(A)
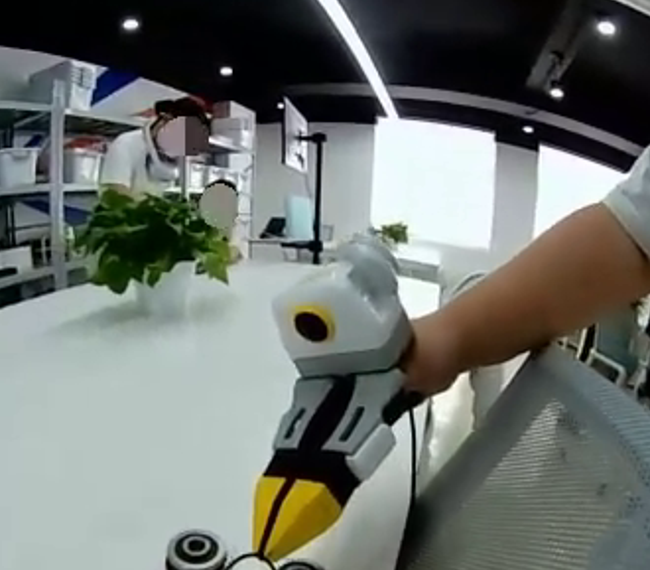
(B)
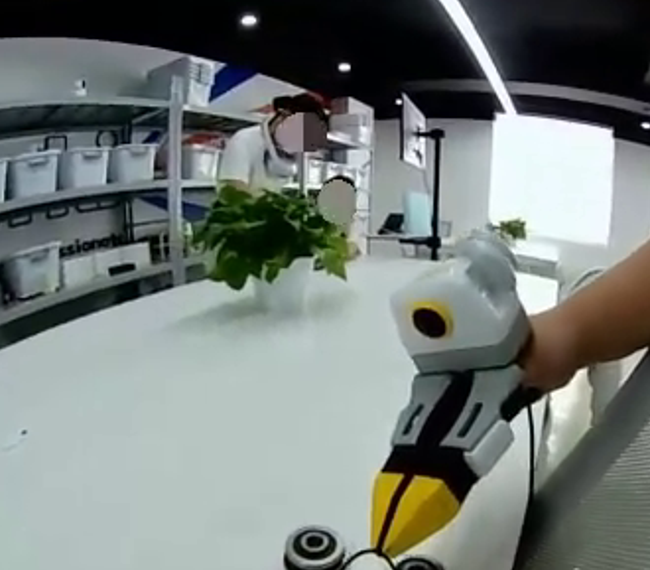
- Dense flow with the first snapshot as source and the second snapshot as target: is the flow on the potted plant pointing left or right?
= right
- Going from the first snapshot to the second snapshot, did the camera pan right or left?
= left
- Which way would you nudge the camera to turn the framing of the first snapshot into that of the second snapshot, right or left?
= left
